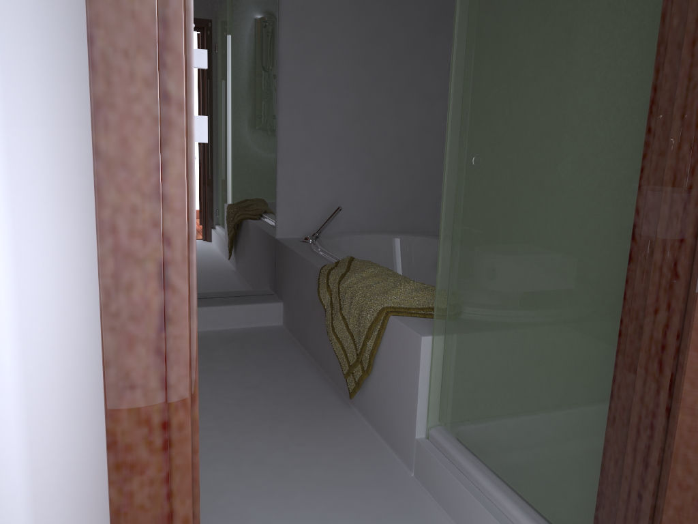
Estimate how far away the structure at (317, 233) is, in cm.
331.5
